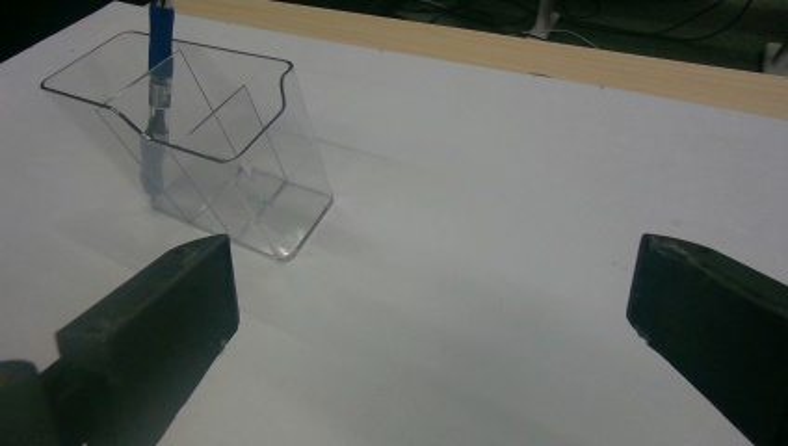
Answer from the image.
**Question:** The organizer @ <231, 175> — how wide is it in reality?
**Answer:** about 0.160 meters

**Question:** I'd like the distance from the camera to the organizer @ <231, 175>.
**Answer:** about 0.187 meters

